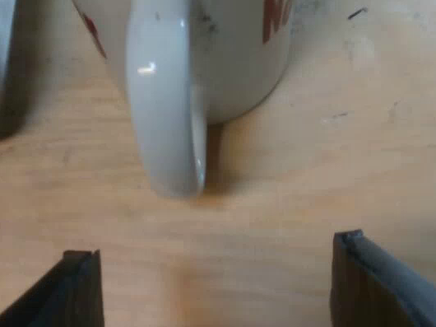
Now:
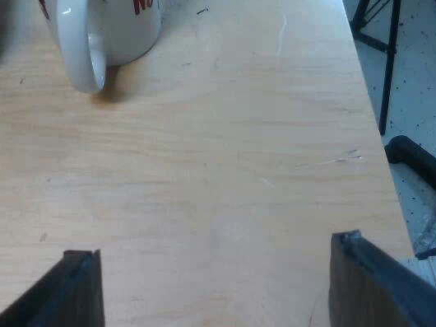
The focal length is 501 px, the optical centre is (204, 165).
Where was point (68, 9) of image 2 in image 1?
[150, 65]
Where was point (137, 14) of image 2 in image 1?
[265, 42]
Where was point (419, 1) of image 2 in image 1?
out of view
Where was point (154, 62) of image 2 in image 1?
[282, 113]
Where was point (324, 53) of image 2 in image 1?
out of view
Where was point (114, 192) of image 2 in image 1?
out of view
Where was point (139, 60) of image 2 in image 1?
[257, 111]
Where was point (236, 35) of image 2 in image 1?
[423, 56]
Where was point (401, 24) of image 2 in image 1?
out of view
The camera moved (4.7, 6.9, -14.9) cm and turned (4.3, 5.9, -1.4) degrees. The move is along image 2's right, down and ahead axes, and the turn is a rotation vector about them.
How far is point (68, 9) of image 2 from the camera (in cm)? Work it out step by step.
In image 1: (150, 65)
Lens distortion: small
With the camera's turn undone = (150, 65) rotated by (-4.3, -5.9, 1.4) degrees = (100, 100)
Disparity in y = 100 - 9 = 91 px
Pixels from centre = 100 - 165 = -65 px
Depth = (focal length * move down - pixels from centre * move ahead) / disparity = (501 * 6.9 - (-65) * (-14.9)) / 91 = (3456.9 - 968.5) / 91 = 2488.4 / 91 = 27.3 cm
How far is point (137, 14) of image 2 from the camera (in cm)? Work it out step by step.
In image 1: (265, 42)
Lens distortion: small
With the camera's turn undone = (265, 42) rotated by (-4.3, -5.9, 1.4) degrees = (215, 83)
Disparity in x = 215 - 137 = 78 px
Pixels from centre = 215 - 204 = 11 px
Depth = (focal length * move right - pixels from centre * move ahead) / disparity = (501 * 4.7 - 11 * (-14.9)) / 78 = (2354.7 - (-163.9)) / 78 = 2518.6 / 78 = 32.3 cm
